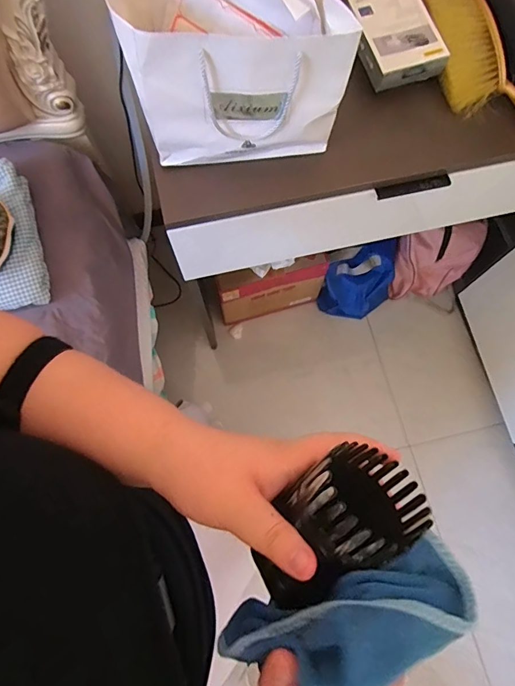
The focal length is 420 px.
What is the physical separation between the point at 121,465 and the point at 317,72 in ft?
1.576

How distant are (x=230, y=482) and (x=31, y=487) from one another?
0.179 metres

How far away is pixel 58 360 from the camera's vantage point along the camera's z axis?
28.4 cm

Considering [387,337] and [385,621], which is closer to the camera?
[385,621]

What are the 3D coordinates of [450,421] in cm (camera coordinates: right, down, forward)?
(61.3, 24.5, 136.7)

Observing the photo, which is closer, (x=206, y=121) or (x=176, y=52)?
(x=176, y=52)

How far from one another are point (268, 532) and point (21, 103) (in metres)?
0.909

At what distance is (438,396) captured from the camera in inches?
55.18

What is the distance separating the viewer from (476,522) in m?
1.294

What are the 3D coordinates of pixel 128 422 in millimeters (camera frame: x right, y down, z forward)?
(-79, 47, 258)

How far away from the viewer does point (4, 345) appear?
11.00 inches

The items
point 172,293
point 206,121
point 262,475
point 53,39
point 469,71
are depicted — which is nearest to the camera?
point 262,475

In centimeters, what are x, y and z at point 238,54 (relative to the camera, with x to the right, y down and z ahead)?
(-2.2, -32.5, 45.4)

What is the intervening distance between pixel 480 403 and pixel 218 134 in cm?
116.4

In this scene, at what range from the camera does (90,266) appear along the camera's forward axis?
2.778 feet

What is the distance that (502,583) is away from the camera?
127.3cm

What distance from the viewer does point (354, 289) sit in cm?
124.2

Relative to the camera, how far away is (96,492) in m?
0.330

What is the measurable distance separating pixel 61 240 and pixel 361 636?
33.75 inches

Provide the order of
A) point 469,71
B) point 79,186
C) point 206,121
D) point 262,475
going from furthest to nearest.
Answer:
1. point 79,186
2. point 469,71
3. point 206,121
4. point 262,475

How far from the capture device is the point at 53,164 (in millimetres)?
851

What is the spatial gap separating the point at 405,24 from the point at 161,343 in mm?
1112
